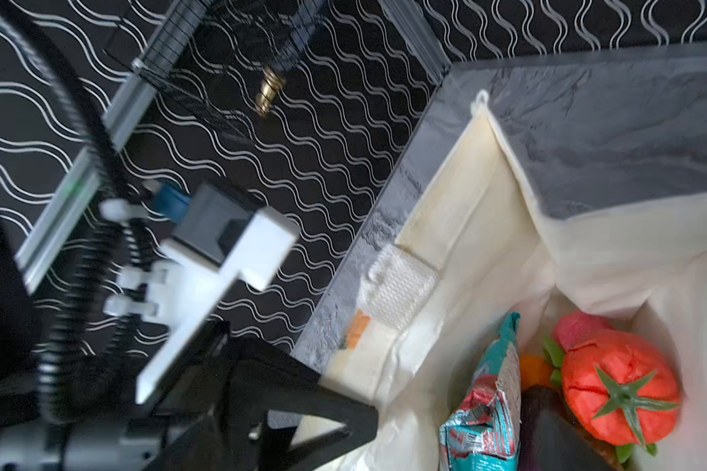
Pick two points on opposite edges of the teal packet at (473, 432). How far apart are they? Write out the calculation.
Physical span ~ 5.4 cm
Opposite edges: (439, 432), (519, 434)
Span in the image = sqrt((519 - 439)**2 + (434 - 432)**2) = 80 px
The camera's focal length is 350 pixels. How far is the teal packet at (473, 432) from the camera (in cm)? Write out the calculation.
Distance = focal length * physical span / span in the image = 350 * 5.4 / 80 = 23.6 cm
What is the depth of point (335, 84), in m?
0.615
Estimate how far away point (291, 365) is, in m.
0.183
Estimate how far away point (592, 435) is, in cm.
25.2
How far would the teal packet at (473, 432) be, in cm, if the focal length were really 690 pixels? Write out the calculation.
Distance = focal length * physical span / span in the image = 690 * 5.4 / 80 = 46.6 cm
